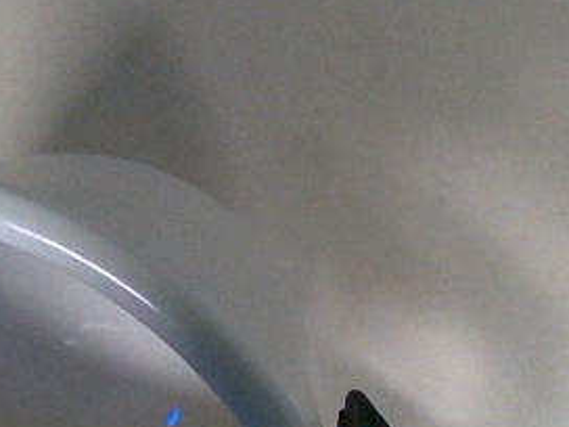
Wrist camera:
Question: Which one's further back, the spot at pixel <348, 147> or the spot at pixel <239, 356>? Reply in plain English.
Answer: When the spot at pixel <348, 147> and the spot at pixel <239, 356> are compared by camera distance, the farther is the spot at pixel <348, 147>.

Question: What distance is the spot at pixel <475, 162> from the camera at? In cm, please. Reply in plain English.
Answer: The distance from the camera to the spot at pixel <475, 162> is 17.3 cm.

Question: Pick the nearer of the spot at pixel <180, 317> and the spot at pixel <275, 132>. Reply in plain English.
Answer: Comparing the spot at pixel <180, 317> with the spot at pixel <275, 132>, the nearer to the camera is the spot at pixel <180, 317>.

